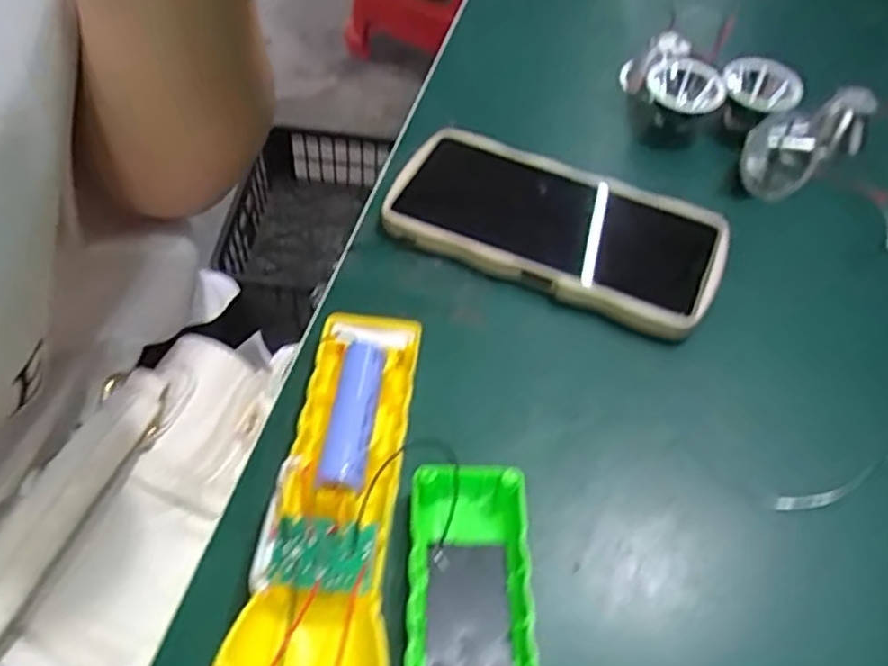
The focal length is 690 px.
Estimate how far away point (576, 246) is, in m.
0.347
